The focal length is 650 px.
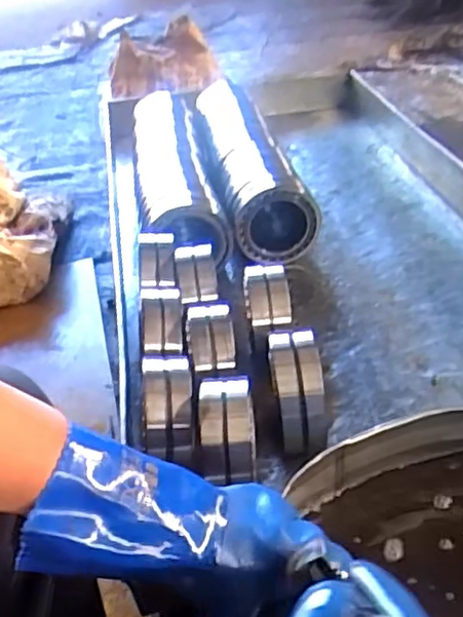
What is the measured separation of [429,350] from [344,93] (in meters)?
1.022

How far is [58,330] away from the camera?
1.369 m

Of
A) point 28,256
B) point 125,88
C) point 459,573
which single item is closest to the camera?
point 459,573

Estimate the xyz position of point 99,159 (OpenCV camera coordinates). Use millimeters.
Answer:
(-410, -460, 2028)

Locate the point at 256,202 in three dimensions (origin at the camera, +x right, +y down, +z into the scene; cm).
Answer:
(4.4, -19.2, 119.5)

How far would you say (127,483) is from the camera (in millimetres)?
405

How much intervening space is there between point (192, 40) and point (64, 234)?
2.687ft

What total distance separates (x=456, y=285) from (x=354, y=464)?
0.663 meters

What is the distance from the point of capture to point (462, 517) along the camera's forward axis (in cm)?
56.3

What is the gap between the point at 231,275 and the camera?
4.100 feet

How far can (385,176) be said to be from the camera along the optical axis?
150.2 centimetres

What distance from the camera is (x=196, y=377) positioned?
33.11 inches

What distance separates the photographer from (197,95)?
5.754 feet

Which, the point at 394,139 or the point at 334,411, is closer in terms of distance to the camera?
the point at 334,411

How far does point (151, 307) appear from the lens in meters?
0.938

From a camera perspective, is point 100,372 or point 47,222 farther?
point 47,222

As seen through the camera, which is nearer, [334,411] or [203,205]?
[334,411]

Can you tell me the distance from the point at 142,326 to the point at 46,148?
142.8 cm

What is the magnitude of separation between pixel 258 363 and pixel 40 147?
5.044ft

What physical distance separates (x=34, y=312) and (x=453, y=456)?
1.001 metres

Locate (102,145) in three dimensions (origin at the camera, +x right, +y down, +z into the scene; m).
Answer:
(-0.415, -0.523, 2.103)

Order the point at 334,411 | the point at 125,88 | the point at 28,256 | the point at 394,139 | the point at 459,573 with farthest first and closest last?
the point at 125,88, the point at 394,139, the point at 28,256, the point at 334,411, the point at 459,573

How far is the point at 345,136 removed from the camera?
169.4cm
